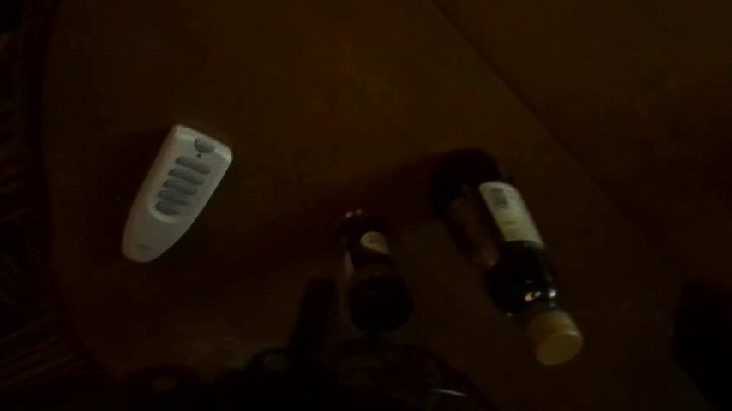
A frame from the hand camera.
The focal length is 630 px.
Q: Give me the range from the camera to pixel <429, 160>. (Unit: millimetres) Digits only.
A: 564
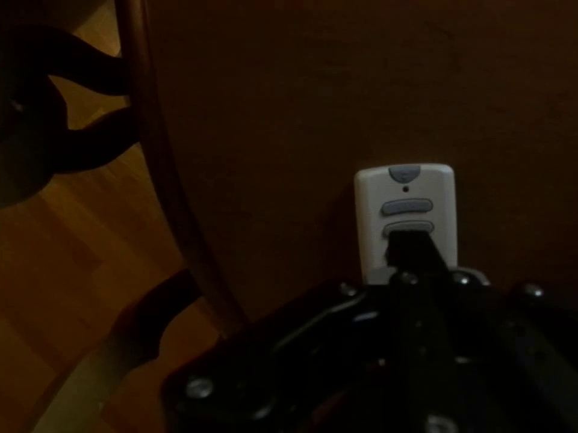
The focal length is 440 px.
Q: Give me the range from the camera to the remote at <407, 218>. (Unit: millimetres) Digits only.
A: 217
